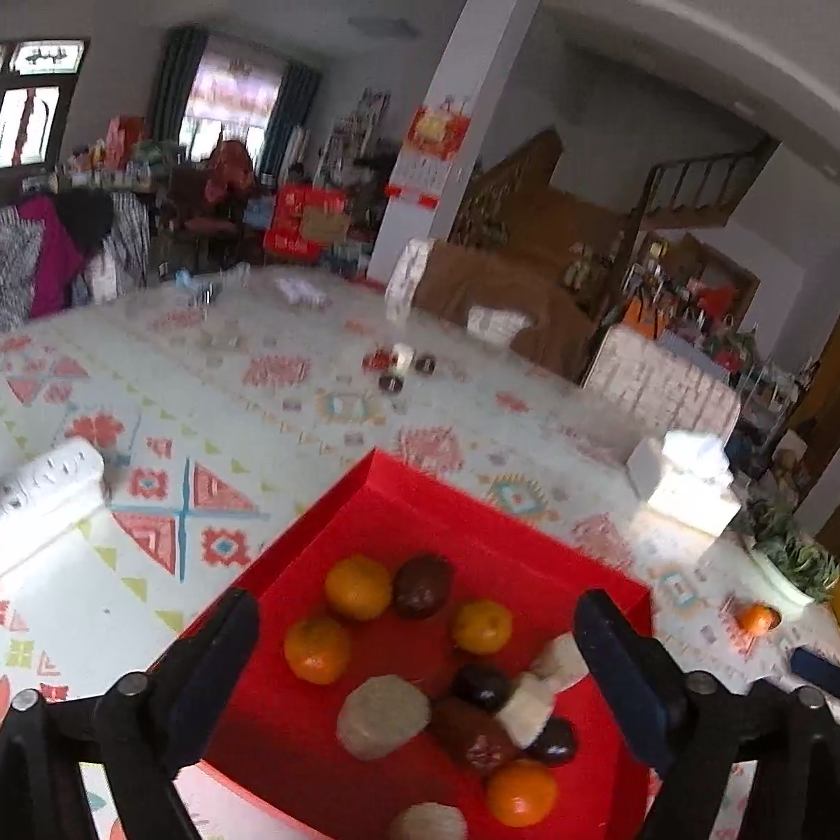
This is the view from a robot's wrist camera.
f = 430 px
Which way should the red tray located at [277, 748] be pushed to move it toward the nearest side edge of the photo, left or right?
Left.

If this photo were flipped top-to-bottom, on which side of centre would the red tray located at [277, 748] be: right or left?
Left.

